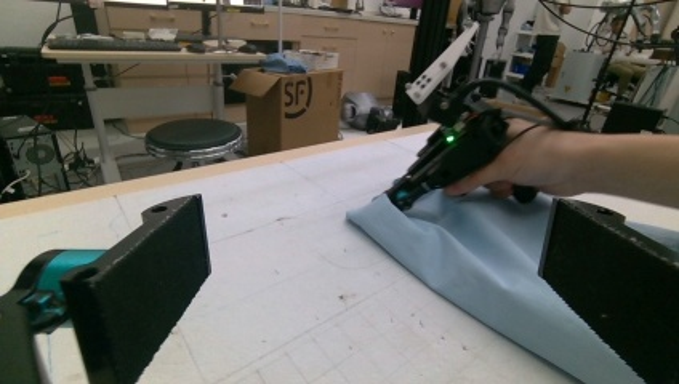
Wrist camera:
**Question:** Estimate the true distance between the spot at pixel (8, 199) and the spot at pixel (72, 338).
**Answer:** Approx. 1.52m

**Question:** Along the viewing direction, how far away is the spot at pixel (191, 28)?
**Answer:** Approx. 2.25m

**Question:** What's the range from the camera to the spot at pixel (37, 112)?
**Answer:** Approx. 2.16m

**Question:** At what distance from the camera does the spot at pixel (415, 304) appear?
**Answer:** Approx. 0.26m

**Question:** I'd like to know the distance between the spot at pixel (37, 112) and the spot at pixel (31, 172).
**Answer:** Approx. 1.17m

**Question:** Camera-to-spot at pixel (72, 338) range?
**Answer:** Approx. 0.21m

